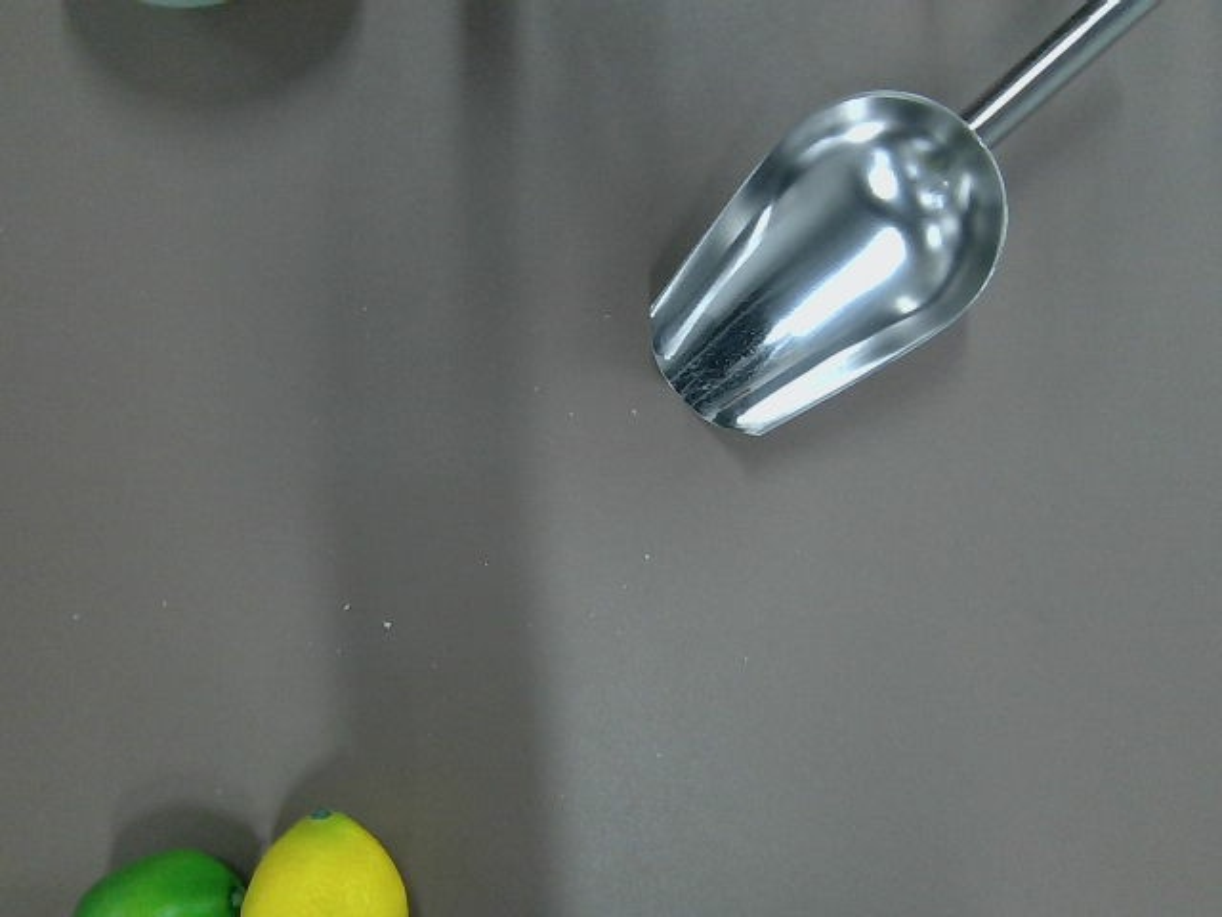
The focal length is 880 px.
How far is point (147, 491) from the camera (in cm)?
39.3
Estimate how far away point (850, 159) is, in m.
0.352
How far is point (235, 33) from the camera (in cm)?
38.6
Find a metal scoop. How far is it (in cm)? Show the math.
Location: (860, 239)
Opposite edges: (830, 109), (992, 271)
Apparent size = sqrt((992 - 830)^2 + (271 - 109)^2) = 229 px
Physical size: about 8.8 cm
Depth = focal length * physical size / apparent size = 880 * 8.8 / 229 = 33.8 cm
